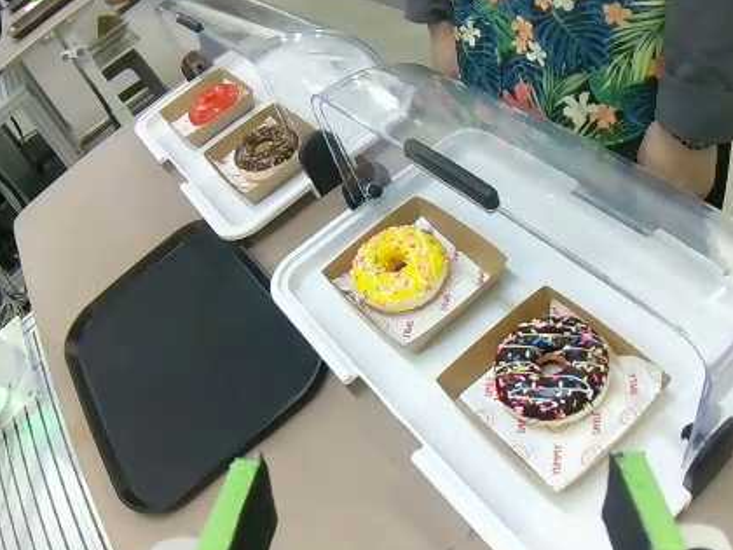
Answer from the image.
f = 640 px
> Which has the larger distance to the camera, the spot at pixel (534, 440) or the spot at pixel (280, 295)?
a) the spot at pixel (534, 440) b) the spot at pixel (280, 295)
b
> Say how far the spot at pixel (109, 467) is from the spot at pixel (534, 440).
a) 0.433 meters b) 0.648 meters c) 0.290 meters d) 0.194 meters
a
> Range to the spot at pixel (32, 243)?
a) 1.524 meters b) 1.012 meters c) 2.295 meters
b
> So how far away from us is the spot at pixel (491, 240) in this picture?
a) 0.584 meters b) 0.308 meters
a
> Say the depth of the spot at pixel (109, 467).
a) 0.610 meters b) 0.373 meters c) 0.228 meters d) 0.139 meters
a
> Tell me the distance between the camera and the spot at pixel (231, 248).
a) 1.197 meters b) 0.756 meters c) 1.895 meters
b
